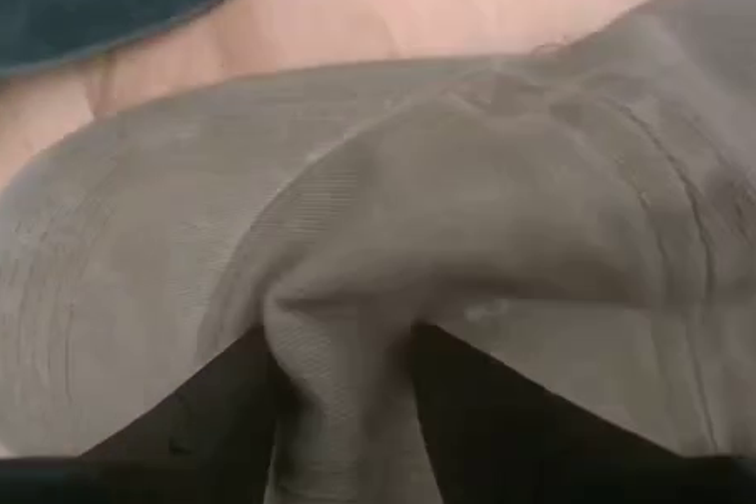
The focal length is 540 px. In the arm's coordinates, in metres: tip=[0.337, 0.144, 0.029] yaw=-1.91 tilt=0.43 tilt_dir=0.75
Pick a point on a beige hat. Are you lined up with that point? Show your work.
Beige hat: pixel (269, 237)
Spot straight below the gripper: (351, 347)
Error right in the picture ~ -0.021 m
Error up in the picture ~ 0.020 m
Picture right, in the arm's axes = (cos(yaw), sin(yaw)) = (cos(-1.91), sin(-1.91)) = (-0.333, -0.943)
Picture up, in the arm's axes = (-sin(yaw), cos(yaw)) = (0.943, -0.333)
Move = error right * picture right + error up * picture up = -0.021 * (-0.333, -0.943) + 0.020 * (0.943, -0.333) = (0.026, 0.013) m
New position = tip + move = (0.337, 0.144) + (0.026, 0.013) = (0.363, 0.157) m
Distance to move = sqrt(0.026**2 + 0.013**2) = 0.029 m
Lined up (within 0.02 m)? 0.029 >= 0.02, so no
